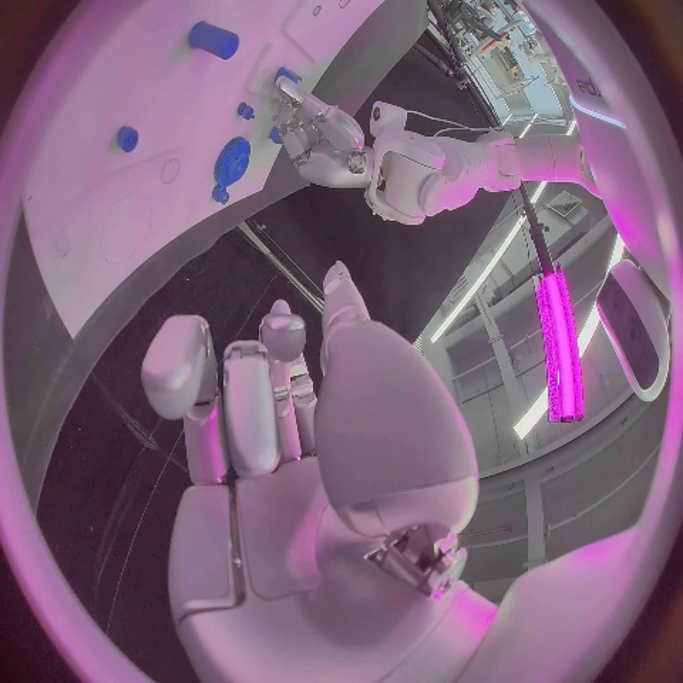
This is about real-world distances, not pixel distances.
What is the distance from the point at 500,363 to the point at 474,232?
5.112 ft

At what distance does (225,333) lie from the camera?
73.5 centimetres

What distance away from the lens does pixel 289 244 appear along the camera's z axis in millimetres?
1008

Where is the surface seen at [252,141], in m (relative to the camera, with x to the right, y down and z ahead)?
(-0.125, -0.242, 0.214)

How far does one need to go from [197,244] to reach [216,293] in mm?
522

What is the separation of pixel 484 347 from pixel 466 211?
2.055 meters

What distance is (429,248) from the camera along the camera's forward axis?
1141 mm

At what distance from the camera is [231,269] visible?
0.764 meters

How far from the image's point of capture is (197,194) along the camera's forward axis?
185mm

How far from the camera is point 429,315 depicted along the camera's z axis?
1352 mm

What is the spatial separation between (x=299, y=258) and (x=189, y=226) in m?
0.890

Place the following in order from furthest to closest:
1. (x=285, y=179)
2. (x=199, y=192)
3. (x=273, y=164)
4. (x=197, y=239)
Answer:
(x=285, y=179), (x=273, y=164), (x=197, y=239), (x=199, y=192)

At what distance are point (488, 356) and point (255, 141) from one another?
10.414ft

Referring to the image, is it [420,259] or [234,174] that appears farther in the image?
[420,259]

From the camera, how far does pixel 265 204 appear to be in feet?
1.456

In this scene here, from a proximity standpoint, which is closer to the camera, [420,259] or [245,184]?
[245,184]

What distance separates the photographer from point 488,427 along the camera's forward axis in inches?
81.89

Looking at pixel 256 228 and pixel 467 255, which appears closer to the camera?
pixel 256 228

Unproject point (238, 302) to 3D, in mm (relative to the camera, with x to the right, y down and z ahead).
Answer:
(-431, -138, 786)

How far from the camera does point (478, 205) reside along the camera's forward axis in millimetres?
1013

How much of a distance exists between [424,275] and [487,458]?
7.482ft

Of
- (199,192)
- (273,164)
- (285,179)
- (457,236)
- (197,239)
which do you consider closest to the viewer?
(199,192)

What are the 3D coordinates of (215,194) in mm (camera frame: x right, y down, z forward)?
(-172, -169, 213)
